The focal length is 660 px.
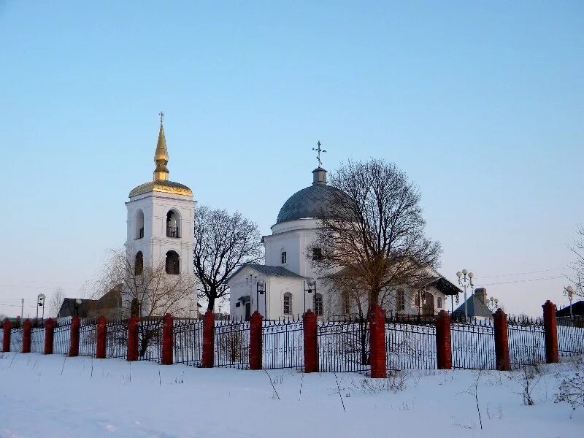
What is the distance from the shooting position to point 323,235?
36906mm

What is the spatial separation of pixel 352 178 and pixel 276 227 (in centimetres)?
1101

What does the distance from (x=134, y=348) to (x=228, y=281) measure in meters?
24.5

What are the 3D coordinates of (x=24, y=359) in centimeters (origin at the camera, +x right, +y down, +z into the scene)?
(-1058, 556, 2620)

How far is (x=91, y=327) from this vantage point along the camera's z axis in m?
28.3

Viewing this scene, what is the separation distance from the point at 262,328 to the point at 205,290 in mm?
35616

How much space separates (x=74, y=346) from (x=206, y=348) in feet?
30.6

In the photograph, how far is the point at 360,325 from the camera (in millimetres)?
18859

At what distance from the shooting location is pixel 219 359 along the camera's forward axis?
68.7ft

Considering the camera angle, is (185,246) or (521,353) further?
(185,246)

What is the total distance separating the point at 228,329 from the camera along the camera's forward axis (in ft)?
72.7

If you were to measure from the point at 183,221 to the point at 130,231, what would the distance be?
3700 mm

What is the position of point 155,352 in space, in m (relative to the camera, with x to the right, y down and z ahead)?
(-5.38, 5.27, 26.20)

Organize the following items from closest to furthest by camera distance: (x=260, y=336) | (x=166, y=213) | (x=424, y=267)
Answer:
(x=260, y=336) → (x=424, y=267) → (x=166, y=213)

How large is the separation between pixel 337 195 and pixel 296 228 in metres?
8.37

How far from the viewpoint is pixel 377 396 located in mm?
12656

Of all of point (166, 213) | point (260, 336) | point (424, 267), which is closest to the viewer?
point (260, 336)

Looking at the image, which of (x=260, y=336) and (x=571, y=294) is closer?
(x=260, y=336)

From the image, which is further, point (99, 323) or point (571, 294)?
point (571, 294)

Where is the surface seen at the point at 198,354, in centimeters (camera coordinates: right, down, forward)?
(-333, 485, 2373)

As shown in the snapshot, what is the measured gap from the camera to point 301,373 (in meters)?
17.5

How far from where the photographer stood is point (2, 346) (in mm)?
34844

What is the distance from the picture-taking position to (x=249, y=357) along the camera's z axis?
2017 cm
